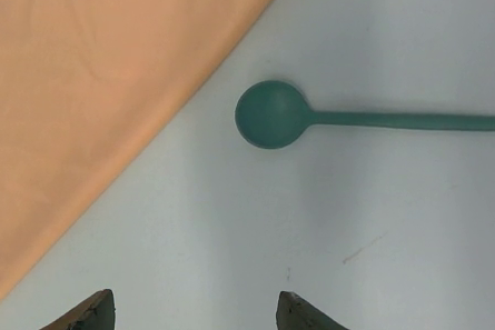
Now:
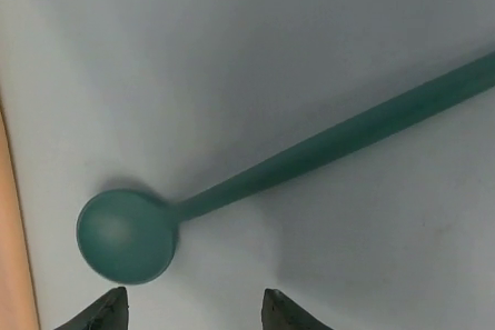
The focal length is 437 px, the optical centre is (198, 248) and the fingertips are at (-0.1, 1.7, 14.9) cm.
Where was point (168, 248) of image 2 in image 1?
[295, 134]
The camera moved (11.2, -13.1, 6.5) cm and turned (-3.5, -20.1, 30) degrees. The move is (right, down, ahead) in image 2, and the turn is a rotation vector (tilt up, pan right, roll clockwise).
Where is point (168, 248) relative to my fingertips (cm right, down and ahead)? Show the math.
In image 1: (295, 134)
Lens distortion: small
Corrected for the turn = (295, 134) rotated by (3.5, 20.1, -30) degrees = (379, 8)
Disparity in y = 8 − 248 = -240 px
Pixels from centre = 8 − 248 = -240 px
Depth = (focal length × move down − pixels from centre × move ahead) / disparity = (437 × (-13.1) − (-240) × 6.5) / (-240) = (-5724.7 − (-1560)) / (-240) = -4164.7 / (-240) = 17.4 cm
Right of the camera = (x − centre x) × depth / focal length = (168 − 198) × 17.4 / 437 = -1.2 cm
Down from the camera = (y − centre y) × depth / focal length = (248 − 248) × 17.4 / 437 = 0.0 cm
Offset = (right, down, depth) − fingertips = (-1.2, 0.0, 17.4) − (-0.1, 1.7, 14.9) = (-1.1, -1.7, 2.5) cm
Would the fingertips close on that exact spot? no
